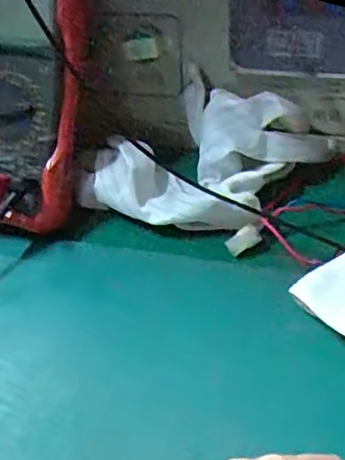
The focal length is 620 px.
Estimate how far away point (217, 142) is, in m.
0.451
